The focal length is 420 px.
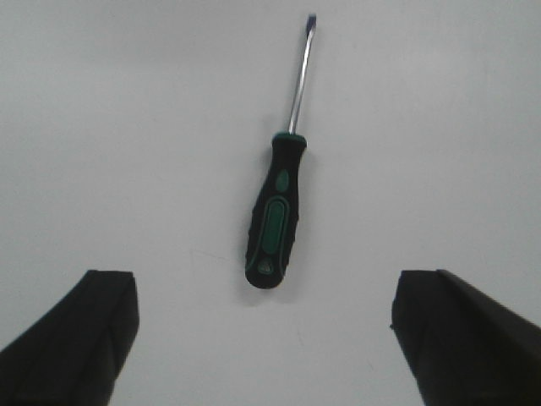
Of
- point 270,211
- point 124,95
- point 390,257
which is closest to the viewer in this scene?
point 270,211

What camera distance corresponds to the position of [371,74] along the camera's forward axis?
1.022 feet

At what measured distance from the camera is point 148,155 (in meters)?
0.323

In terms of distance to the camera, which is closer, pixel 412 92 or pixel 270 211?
pixel 270 211

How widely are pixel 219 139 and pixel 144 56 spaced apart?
0.081m

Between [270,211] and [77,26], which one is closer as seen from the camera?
[270,211]

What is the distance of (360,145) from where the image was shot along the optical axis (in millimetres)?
306

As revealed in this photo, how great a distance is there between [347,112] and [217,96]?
0.097 m

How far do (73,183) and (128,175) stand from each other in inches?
1.52

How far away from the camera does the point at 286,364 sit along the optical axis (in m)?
0.287

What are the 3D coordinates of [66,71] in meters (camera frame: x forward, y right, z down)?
(0.310, -0.150, -0.088)

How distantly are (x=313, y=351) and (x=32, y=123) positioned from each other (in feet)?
0.841

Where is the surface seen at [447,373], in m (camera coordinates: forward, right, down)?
(0.082, 0.034, 0.035)

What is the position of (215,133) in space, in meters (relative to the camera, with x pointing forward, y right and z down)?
(0.319, -0.041, -0.044)

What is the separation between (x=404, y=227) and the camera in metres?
0.297

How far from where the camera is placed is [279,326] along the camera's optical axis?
304mm

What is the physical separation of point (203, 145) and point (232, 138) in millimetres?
24

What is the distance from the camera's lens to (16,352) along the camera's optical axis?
0.078m

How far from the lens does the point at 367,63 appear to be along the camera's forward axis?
12.30 inches

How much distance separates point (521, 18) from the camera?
1.053 feet

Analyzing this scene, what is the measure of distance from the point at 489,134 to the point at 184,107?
227 millimetres

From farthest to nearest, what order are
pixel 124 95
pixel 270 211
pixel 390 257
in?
pixel 124 95 → pixel 390 257 → pixel 270 211

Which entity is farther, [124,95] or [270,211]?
[124,95]
